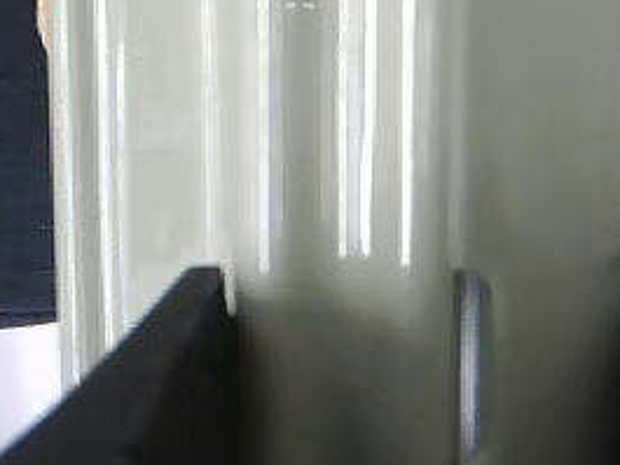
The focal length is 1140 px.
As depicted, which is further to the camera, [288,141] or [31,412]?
[31,412]

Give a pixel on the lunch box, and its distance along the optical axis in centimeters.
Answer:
(375, 52), 8.6 centimeters

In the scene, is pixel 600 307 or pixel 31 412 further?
pixel 31 412

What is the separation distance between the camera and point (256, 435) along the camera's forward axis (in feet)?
0.351

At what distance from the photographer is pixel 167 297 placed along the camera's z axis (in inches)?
4.34

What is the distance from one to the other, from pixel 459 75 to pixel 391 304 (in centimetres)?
1.9

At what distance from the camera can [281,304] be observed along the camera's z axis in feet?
0.322

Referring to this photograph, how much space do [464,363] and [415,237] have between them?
1.1cm

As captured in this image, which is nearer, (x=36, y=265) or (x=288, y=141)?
(x=288, y=141)

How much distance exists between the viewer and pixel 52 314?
1.284 ft

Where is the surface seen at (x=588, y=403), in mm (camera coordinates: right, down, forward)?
(23, 14, 96)

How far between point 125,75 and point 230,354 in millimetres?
40

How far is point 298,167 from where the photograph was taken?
9.3cm

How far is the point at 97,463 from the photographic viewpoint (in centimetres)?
8.5

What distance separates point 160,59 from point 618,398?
0.192ft

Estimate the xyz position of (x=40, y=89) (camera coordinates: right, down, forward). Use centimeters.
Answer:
(-8.2, -4.5, 36.5)

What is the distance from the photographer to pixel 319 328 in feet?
0.315

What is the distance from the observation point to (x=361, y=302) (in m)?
0.092
